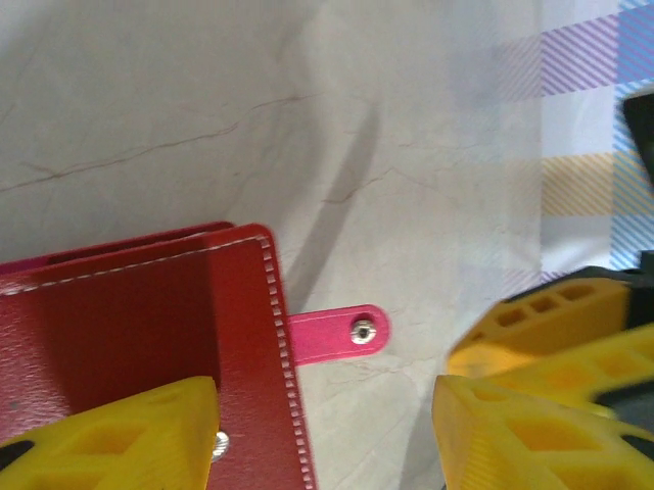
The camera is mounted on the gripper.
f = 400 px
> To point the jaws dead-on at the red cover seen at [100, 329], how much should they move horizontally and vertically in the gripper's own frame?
Left: 0.047 metres, then up: 0.020 metres.
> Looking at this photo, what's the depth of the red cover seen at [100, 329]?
0.084 metres.
